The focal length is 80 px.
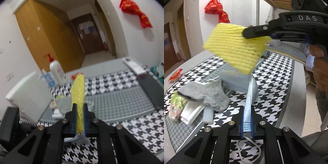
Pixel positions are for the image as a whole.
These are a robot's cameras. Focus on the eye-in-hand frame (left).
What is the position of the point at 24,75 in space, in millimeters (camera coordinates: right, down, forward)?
(-1116, -152, 1199)

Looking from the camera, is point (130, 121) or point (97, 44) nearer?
point (130, 121)

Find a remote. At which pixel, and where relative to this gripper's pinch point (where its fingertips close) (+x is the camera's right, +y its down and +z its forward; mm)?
[133,65], offset (256, -126, 182)

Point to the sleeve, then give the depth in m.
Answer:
[78,88], 0.134 m

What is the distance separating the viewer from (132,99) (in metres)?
0.201

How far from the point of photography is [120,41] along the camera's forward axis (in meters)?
1.251

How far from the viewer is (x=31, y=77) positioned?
0.274m

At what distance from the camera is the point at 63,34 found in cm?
187.0

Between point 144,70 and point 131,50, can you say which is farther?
point 131,50

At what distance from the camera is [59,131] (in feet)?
0.192

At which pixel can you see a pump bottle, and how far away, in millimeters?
(56, 72), 394 millimeters

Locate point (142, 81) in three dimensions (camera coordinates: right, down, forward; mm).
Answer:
(226, -5, 223)

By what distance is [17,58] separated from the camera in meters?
1.048

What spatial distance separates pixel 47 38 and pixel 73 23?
2.648 metres

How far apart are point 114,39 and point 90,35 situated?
1.982 m

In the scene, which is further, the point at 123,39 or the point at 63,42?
the point at 63,42

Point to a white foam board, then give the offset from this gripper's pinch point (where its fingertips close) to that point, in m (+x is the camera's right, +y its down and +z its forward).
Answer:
(28, 97), offset (-0.207, 0.016, 0.122)

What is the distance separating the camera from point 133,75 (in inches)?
11.18

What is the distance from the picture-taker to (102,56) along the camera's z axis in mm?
2855

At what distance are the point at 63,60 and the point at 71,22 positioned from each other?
8.923ft

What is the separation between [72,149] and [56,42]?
69.24 inches

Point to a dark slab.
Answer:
(154, 90)
